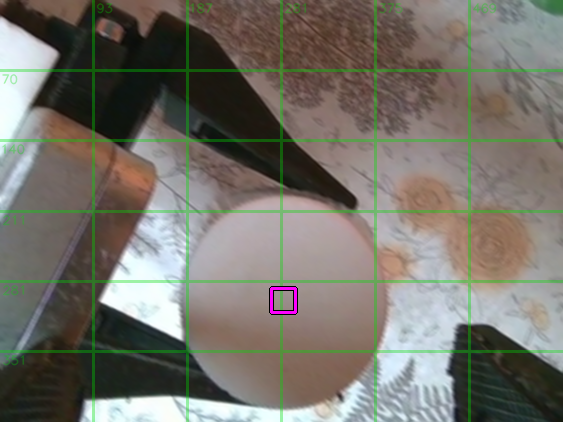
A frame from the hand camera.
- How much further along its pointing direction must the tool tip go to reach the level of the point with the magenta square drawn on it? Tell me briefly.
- 10 millimeters along the approach axis.
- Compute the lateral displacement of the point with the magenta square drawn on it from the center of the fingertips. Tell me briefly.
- Just about 3 millimeters to the right.
